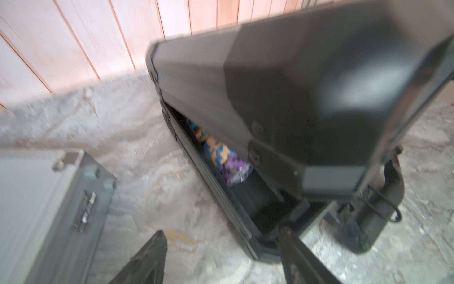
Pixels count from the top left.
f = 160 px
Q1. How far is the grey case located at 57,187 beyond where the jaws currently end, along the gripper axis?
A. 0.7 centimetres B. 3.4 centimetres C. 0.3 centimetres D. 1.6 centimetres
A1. B.

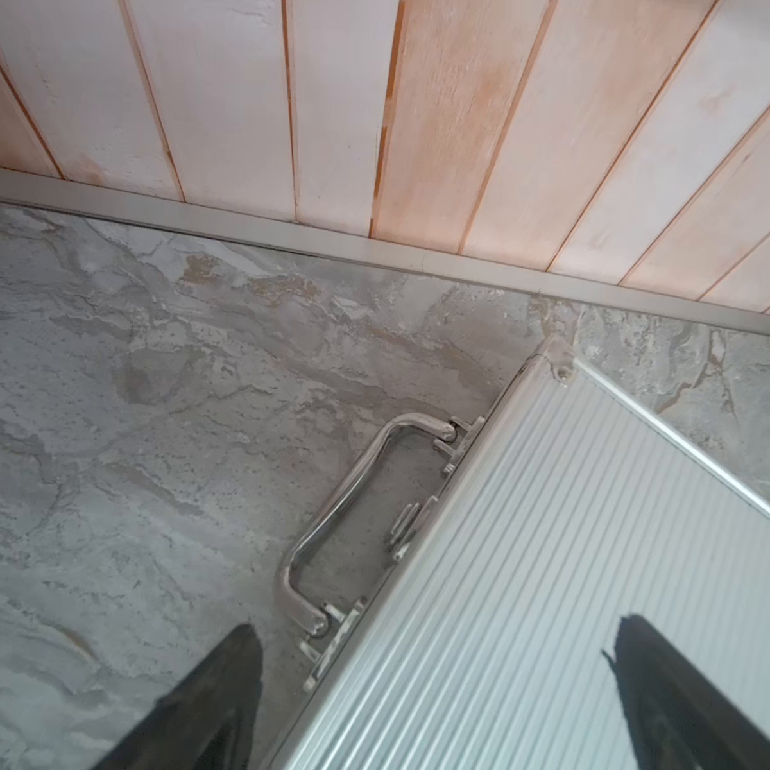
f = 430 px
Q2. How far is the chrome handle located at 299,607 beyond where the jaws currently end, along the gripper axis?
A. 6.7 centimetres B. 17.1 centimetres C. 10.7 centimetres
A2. A.

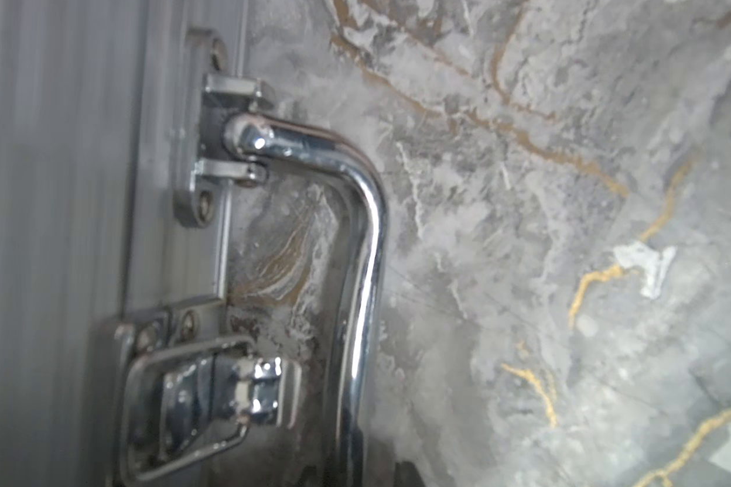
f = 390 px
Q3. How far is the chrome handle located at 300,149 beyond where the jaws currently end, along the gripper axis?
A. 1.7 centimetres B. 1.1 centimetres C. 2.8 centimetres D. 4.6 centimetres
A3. C.

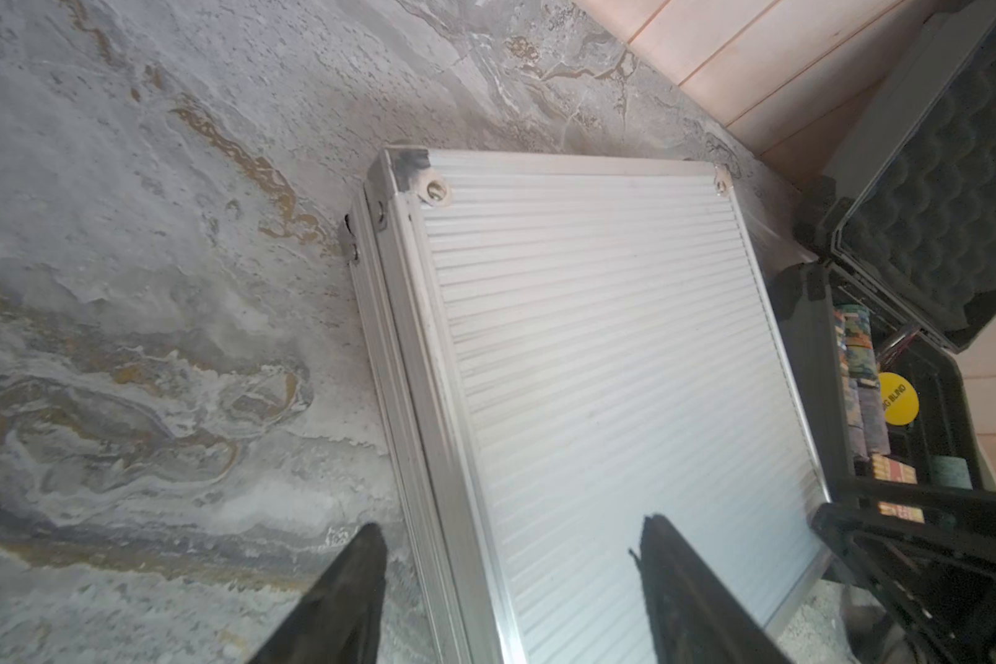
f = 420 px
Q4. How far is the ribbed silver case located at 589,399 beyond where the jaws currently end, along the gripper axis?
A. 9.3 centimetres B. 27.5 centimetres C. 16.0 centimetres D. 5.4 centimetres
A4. D.

